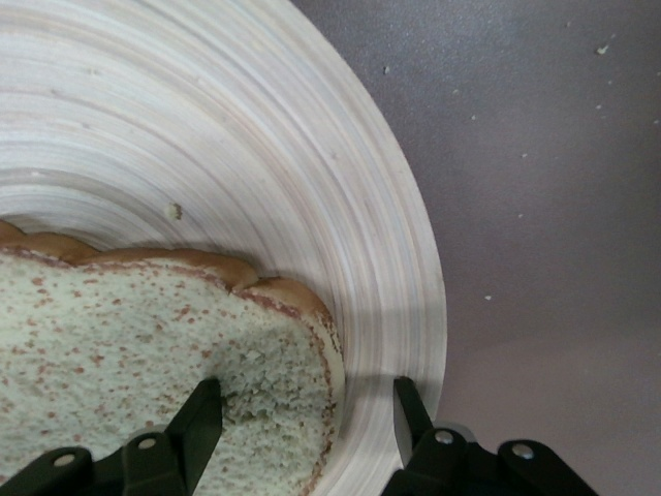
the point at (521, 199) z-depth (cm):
17.0
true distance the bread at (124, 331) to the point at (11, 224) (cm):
5.4
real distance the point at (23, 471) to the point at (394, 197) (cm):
12.2
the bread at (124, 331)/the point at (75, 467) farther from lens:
bread at (124, 331)
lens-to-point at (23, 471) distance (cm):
9.9
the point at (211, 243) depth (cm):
14.0
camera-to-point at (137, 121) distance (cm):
12.5
